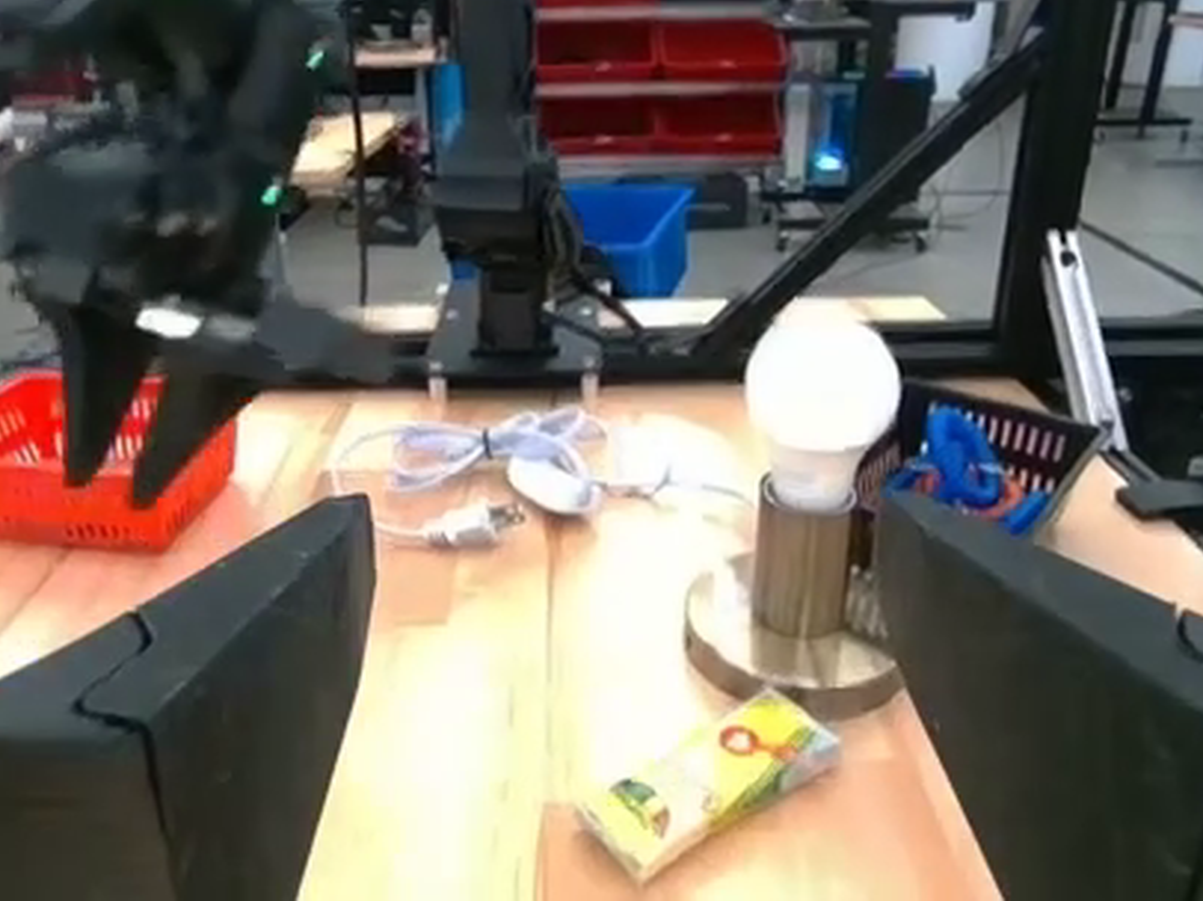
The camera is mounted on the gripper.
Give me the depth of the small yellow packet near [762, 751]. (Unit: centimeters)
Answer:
It's 34.5 centimeters away.
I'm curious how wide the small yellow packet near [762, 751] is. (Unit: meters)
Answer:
0.032 meters or so.
